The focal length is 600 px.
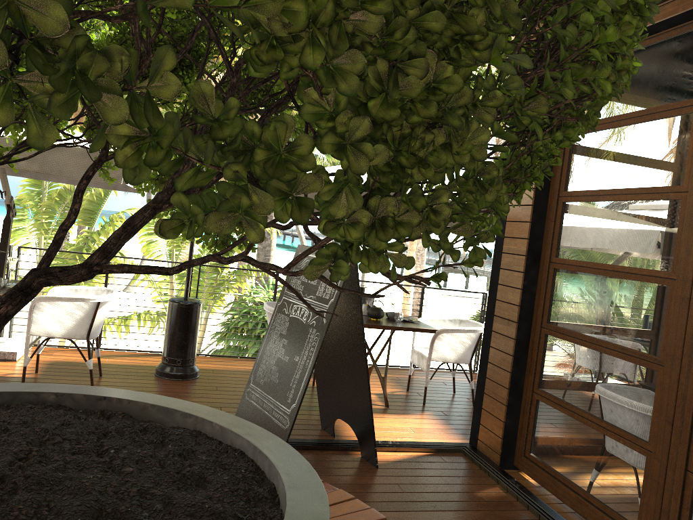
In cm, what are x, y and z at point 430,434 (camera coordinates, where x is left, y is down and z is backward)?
(-67, 149, -480)

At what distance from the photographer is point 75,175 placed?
3931 mm

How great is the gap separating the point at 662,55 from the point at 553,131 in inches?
107

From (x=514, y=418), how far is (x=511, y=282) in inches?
37.4

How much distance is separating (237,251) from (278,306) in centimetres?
695

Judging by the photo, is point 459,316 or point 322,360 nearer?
point 322,360

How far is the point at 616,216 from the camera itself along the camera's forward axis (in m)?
3.55

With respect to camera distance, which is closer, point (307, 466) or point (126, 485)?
point (126, 485)

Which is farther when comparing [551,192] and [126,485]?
[551,192]

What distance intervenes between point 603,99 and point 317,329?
2.87 metres

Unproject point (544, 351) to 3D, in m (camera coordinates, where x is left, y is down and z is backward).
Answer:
(-1.35, 0.70, -4.08)

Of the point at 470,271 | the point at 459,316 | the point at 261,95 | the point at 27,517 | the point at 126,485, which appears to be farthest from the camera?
the point at 470,271

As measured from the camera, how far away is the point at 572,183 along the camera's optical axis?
398 centimetres

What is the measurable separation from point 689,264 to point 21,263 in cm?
3655

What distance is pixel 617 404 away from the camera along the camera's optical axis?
338 centimetres

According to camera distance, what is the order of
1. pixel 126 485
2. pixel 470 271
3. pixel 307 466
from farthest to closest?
1. pixel 470 271
2. pixel 307 466
3. pixel 126 485

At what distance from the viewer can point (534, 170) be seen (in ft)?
3.82

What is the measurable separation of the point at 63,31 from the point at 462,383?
22.2ft

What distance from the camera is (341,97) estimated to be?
0.47 metres

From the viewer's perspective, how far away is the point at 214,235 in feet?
7.25

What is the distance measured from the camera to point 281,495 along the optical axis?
160cm

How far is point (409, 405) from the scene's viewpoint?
557 cm

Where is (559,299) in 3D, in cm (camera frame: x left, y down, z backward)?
(-141, 34, -399)
